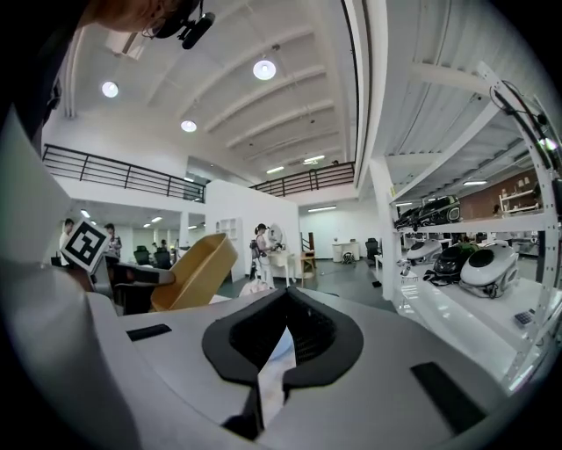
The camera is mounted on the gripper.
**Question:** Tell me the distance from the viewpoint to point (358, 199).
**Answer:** 179.5 in.

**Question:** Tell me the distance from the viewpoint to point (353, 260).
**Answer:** 177.8 in.

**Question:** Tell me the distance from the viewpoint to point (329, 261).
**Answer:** 203.2 in.

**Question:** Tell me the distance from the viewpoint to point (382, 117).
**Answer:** 40.1 in.

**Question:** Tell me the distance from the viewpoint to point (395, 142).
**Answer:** 68.2 in.

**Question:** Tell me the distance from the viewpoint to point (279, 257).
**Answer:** 123.0 in.

